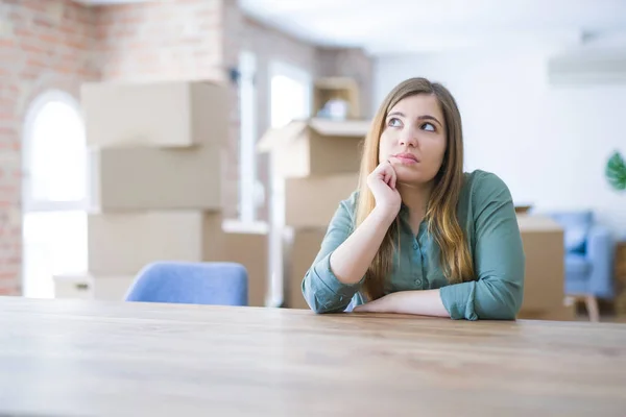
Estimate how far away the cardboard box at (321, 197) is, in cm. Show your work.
Opposite edges: (285, 186), (356, 186)
Physical size: about 29.9 cm
Apparent size = 356 - 285 = 71 px
Focal length: about 720 px
Distance = focal length * physical size / apparent size = 720 * 29.9 / 71 = 303.2 cm
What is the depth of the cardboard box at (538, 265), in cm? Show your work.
Opposite edges: (539, 215), (542, 315)
Physical size: about 35.0 cm
Apparent size = sqrt((542 - 539)^2 + (315 - 215)^2) = 100 px
Distance = focal length * physical size / apparent size = 720 * 35.0 / 100 = 252.0 cm
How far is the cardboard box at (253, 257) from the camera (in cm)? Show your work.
Opposite edges: (251, 221), (249, 305)
Physical size: about 39.0 cm
Apparent size = sqrt((251 - 249)^2 + (305 - 221)^2) = 84 px
Distance = focal length * physical size / apparent size = 720 * 39.0 / 84 = 334.3 cm
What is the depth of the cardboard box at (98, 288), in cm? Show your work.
Opposite edges: (54, 285), (129, 287)
Physical size: about 30.6 cm
Apparent size = sqrt((129 - 54)^2 + (287 - 285)^2) = 75 px
Distance = focal length * physical size / apparent size = 720 * 30.6 / 75 = 293.8 cm
